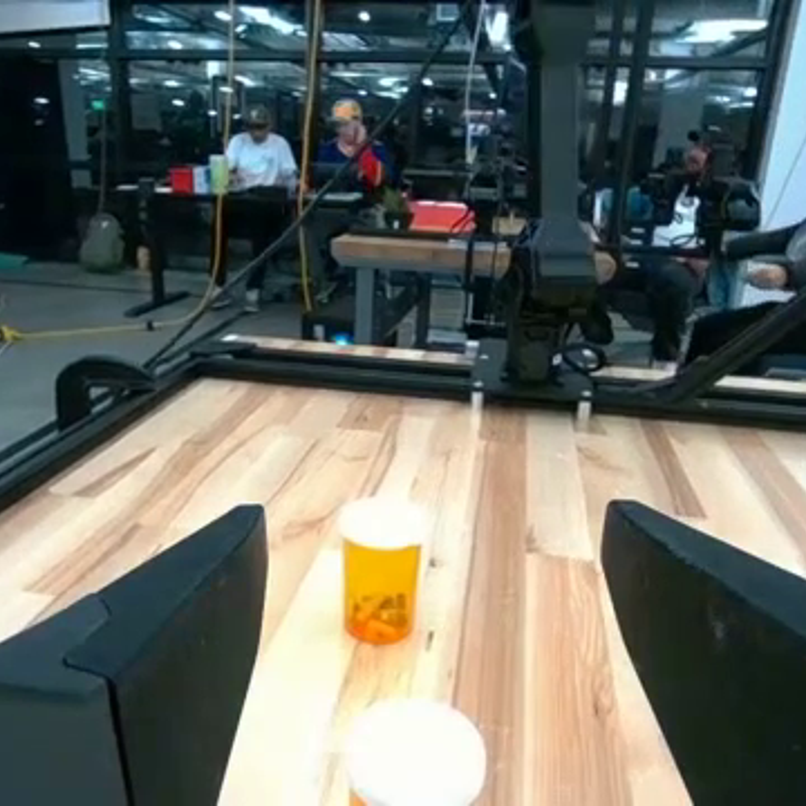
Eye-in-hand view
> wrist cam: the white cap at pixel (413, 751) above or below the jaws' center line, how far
125 millimeters down.
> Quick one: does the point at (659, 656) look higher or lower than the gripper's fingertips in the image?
Lower.
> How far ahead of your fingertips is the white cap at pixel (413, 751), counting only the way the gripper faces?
83 millimeters.
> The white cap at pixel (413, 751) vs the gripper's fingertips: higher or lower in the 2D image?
Lower.
